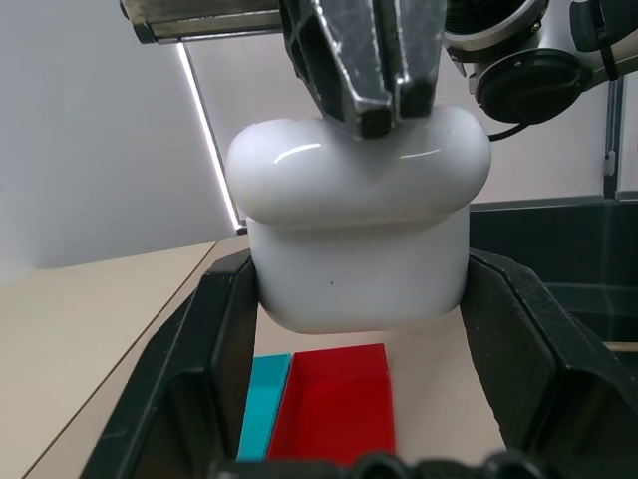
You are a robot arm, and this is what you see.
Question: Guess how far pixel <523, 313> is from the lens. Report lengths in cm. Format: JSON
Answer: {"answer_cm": 6.8}

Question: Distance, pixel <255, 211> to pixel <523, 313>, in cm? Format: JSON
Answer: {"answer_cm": 5.2}

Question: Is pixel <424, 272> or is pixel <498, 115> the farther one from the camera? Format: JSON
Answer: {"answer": "pixel <498, 115>"}

